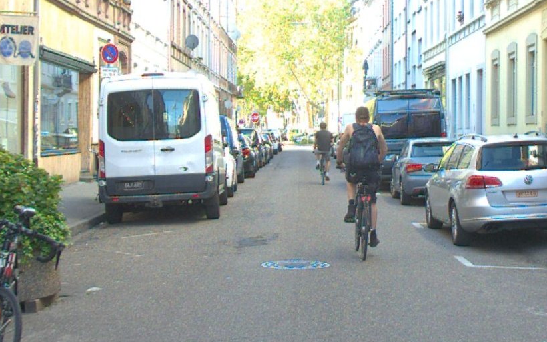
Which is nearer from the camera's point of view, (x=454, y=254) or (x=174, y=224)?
(x=454, y=254)

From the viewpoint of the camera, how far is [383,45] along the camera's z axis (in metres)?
76.7

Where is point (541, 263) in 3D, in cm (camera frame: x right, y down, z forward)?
(330, 108, 1314)

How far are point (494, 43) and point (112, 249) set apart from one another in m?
20.9

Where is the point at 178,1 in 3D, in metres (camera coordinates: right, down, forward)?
(-4.56, -7.88, 52.44)

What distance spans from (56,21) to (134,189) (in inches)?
347

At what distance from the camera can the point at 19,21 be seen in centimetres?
2102

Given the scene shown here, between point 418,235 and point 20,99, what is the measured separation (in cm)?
1119

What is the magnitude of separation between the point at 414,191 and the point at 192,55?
125ft

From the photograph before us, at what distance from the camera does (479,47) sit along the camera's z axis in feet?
117

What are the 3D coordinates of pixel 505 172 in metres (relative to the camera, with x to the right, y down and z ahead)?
(3.12, 0.02, 14.31)

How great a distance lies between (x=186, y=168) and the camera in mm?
18529

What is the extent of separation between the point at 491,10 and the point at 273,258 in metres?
22.4

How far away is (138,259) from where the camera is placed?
13.4 m

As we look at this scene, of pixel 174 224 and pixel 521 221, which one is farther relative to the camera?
pixel 174 224

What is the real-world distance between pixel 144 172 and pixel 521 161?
6.98m

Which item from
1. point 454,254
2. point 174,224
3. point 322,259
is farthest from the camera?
point 174,224

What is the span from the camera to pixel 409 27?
2318 inches

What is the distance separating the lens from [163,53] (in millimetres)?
46391

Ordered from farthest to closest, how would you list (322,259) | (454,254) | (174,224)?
(174,224) > (454,254) > (322,259)

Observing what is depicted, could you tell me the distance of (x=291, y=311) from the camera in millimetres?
9037

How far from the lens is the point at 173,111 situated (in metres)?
18.6
